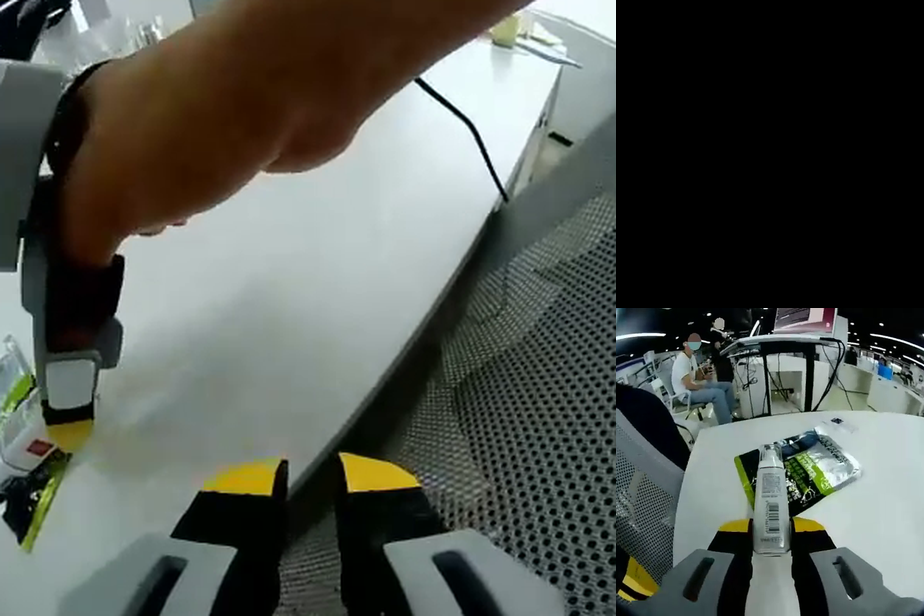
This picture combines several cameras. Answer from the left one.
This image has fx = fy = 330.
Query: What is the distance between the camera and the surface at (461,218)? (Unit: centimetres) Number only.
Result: 20.8
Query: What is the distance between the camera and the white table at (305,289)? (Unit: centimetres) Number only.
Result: 19.1
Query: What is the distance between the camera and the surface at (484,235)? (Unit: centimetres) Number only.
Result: 20.8
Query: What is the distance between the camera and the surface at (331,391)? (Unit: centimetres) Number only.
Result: 15.6
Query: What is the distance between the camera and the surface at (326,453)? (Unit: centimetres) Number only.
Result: 14.3
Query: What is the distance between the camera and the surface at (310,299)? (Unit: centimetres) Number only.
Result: 18.8
